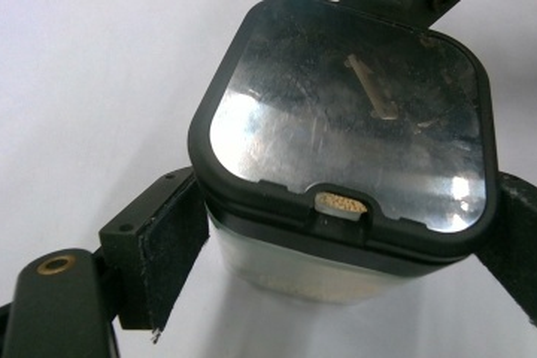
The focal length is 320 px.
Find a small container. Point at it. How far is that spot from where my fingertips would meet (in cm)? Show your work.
Where the fingertips would meet: pixel (330, 184), depth: about 11.2 cm
Small container: pixel (342, 133), depth: about 8.1 cm
Ahead = object depth - fingertip depth = 8.1 - 11.2 = -3.1 cm
Right of the fingertips: about 0.0 cm
Down from the fingertips: about -1.3 cm
Distance = sqrt(ahead^2 + right^2 + down^2) = sqrt((-3.1)^2 + 0.0^2 + (-1.3)^2) = 3.4 cm
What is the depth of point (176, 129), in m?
0.174
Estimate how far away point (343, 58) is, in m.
0.088
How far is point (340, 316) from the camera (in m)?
0.142
